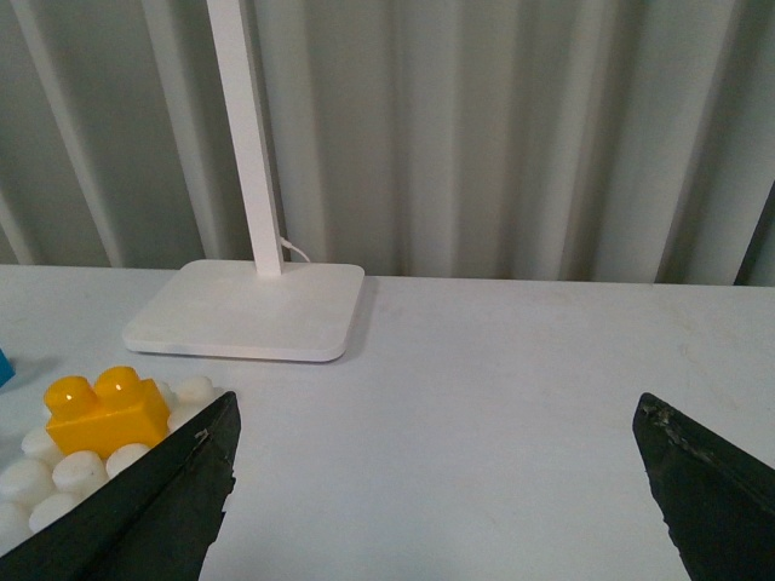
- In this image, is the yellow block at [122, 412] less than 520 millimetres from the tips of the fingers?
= yes
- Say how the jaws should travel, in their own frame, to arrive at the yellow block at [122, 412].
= left: 169 millimetres / down: 136 millimetres / forward: 139 millimetres
